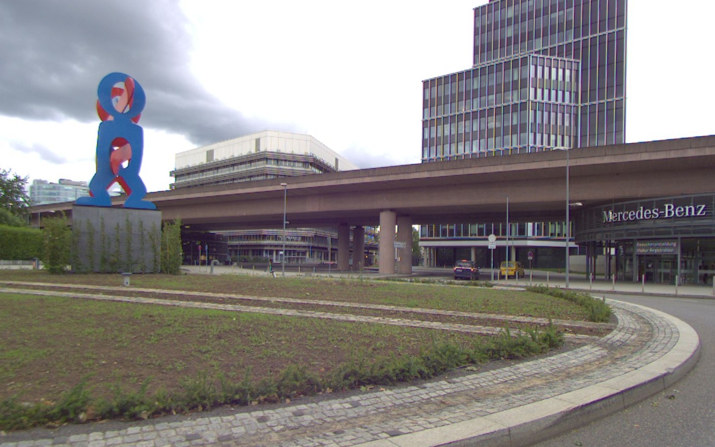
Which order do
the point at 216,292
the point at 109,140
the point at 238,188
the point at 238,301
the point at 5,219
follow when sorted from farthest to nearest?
the point at 238,188 → the point at 5,219 → the point at 109,140 → the point at 216,292 → the point at 238,301

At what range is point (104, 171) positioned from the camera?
17822mm

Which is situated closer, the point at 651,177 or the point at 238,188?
the point at 651,177

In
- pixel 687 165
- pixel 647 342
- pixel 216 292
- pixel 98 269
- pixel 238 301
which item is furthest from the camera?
pixel 687 165

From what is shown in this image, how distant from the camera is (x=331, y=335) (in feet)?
22.6

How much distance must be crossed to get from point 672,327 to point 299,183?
5483 cm

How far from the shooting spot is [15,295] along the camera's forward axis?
904cm

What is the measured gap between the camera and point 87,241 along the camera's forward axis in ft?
53.5

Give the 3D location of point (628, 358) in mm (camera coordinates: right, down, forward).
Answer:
(3516, 1699, 6472)

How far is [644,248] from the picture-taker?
150 ft

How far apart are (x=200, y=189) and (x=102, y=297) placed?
216 ft

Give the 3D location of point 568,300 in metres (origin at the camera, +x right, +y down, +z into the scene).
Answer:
(6.15, 2.17, 14.55)

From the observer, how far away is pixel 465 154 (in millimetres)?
51232

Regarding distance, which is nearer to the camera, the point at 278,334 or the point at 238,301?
the point at 278,334

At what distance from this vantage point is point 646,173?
4685cm

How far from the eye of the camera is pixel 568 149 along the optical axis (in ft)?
152

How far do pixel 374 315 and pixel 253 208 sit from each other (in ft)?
213

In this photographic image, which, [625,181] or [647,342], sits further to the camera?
[625,181]

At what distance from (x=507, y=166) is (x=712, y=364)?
4377 centimetres

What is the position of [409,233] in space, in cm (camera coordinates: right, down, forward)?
(683, 135, 6514)

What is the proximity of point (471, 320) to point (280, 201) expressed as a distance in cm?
6139

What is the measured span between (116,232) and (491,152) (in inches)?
1578

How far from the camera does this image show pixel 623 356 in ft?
21.8
